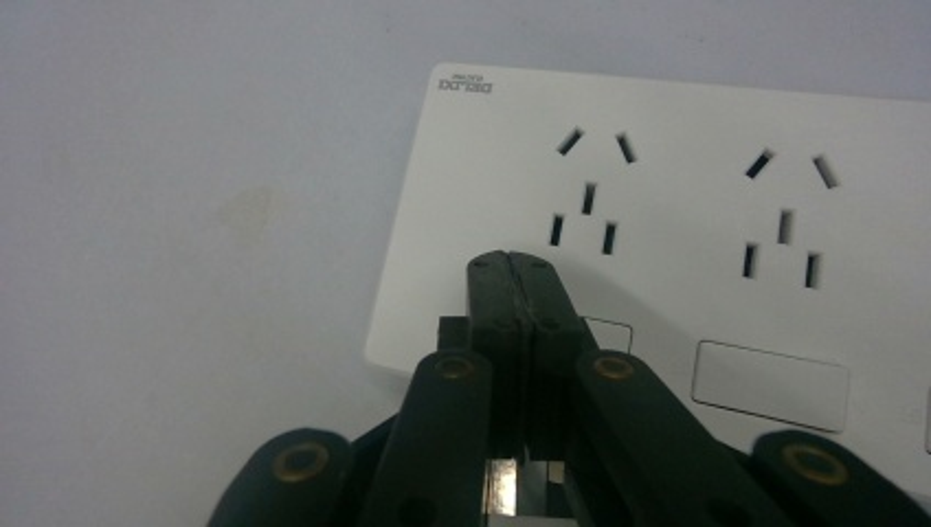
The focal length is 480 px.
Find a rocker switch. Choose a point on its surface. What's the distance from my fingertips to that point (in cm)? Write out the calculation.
Where the fingertips would meet: at (502, 290), depth ≈ 11.2 cm
Rocker switch: at (771, 385), depth ≈ 10.4 cm
Forward = object depth - fingertip depth = 10.4 - 11.2 = -0.8 cm
Right of the fingertips ≈ 5.8 cm
Down from the fingertips ≈ 2.0 cm
Distance = √(forward² + right² + down²) = √((-0.8)² + 5.8² + 2.0²) = 6.2 cm
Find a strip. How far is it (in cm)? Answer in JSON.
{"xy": [705, 185], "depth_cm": 11.4}
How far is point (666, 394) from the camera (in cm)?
6.5
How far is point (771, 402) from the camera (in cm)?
10.3
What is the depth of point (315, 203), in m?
0.160
